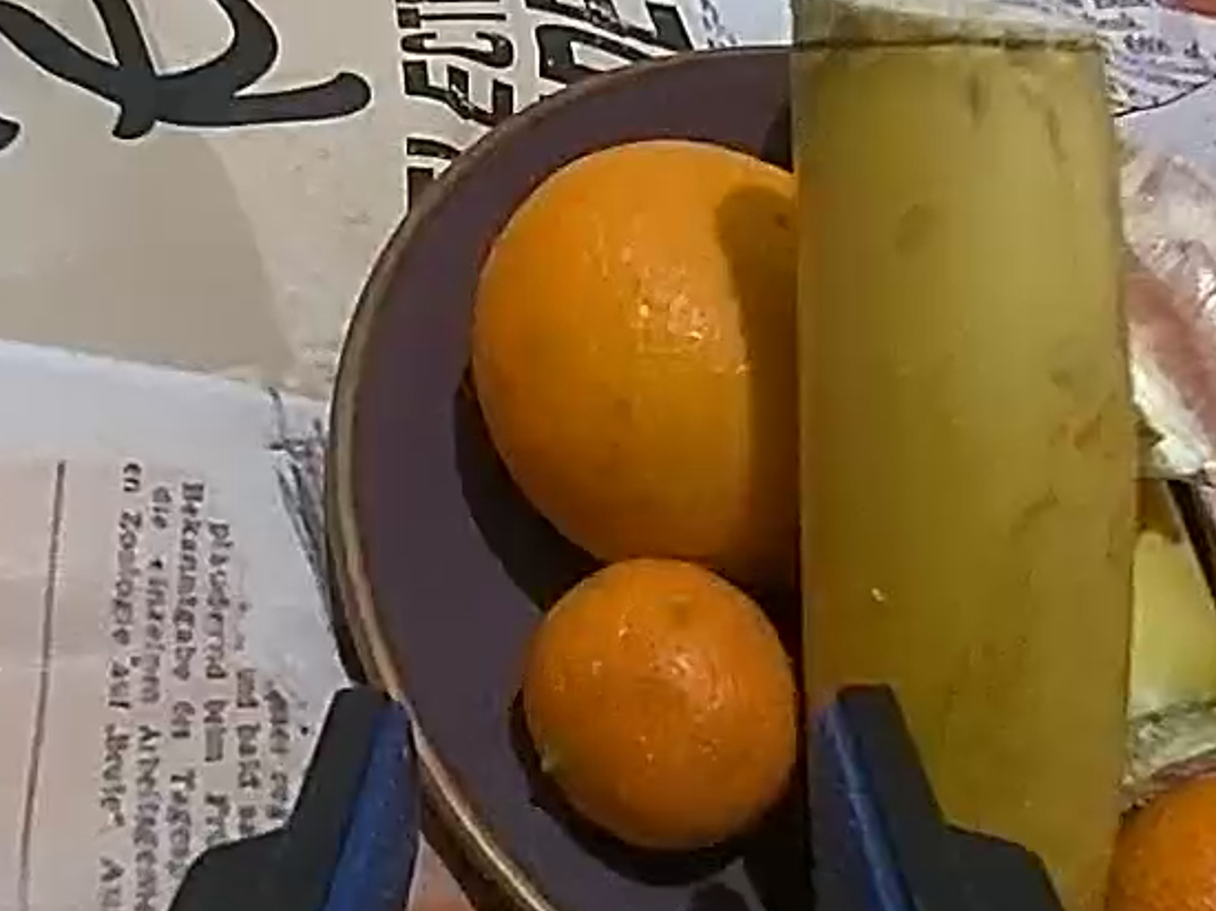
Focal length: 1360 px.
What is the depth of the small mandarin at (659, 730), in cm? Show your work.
Physical span ≈ 3.3 cm
Opposite edges: (659, 558), (659, 854)
Span in the image = 854 - 558 = 296 px
Distance from the camera = focal length * physical span / span in the image = 1360 * 3.3 / 296 = 15.2 cm
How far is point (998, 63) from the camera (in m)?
0.122
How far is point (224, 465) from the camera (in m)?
0.174
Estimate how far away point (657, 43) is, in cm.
30.7
